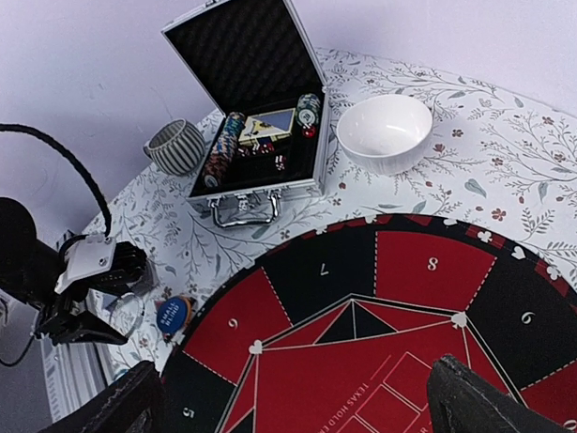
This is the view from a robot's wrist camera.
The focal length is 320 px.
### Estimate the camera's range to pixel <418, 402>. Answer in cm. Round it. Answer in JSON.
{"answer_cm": 22}

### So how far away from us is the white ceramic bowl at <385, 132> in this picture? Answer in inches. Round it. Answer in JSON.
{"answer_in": 15}

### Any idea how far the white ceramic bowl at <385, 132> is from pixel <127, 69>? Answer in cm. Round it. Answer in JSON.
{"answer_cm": 56}

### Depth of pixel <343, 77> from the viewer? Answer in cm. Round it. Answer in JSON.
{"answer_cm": 57}

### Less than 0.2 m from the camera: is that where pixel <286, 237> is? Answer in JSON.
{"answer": false}

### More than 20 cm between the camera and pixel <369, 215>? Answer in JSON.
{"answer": true}

